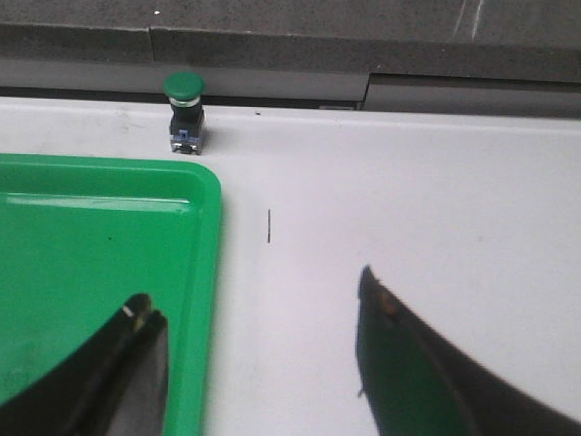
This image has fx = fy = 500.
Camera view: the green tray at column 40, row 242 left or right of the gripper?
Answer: left
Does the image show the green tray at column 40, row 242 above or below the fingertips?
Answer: above
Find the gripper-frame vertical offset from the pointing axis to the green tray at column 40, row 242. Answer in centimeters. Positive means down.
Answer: 12.3
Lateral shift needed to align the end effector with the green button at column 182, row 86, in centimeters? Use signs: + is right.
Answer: -6.7
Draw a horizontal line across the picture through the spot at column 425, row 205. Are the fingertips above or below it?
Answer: below
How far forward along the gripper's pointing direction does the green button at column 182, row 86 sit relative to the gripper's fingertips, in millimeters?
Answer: 370
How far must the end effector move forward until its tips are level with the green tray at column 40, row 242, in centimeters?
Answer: 28.8
